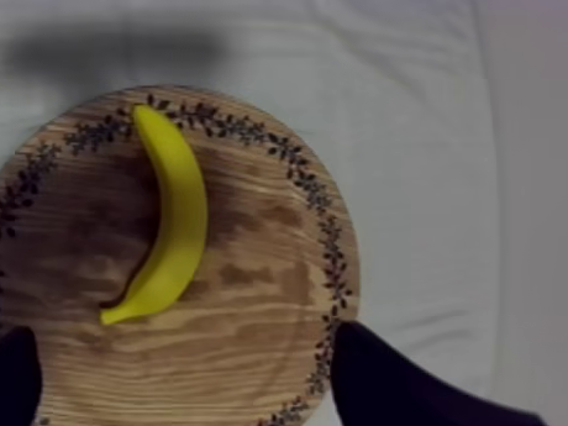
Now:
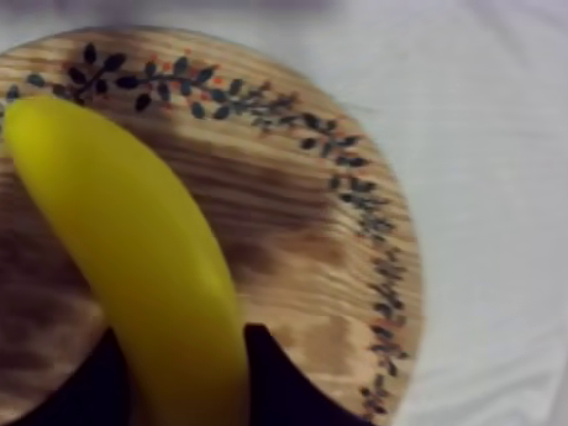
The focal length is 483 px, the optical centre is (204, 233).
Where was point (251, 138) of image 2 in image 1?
[239, 148]
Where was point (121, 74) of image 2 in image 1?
[167, 111]
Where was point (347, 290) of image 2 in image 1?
[305, 244]
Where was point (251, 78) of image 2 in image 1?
[237, 114]
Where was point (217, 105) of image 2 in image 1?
[220, 129]
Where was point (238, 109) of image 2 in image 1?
[231, 131]
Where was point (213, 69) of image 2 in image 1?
[216, 109]
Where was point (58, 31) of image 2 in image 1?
[133, 86]
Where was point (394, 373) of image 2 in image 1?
[344, 305]
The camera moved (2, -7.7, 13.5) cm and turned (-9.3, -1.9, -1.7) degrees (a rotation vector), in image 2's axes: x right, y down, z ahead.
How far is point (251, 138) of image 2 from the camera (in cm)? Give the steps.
Same point in image 1: (239, 148)
Lens distortion: small
With the camera's turn undone = (239, 148) rotated by (9.3, 1.9, 1.7) degrees = (261, 65)
Parallax in y = 65 − 138 = -73 px
Pixels from centre = 65 − 233 = -168 px
Depth = (focal length × move down − pixels from centre × move ahead) ÷ parallax = (483 × (-7.7) − (-168) × 13.5) ÷ (-73) = (-3719.1 − (-2268)) ÷ (-73) = -1451.1 ÷ (-73) = 19.9 cm
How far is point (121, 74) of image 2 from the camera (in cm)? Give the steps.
Same point in image 1: (167, 111)
Lens distortion: too large to triangulate
Depth by eye ≈ 17.6 cm
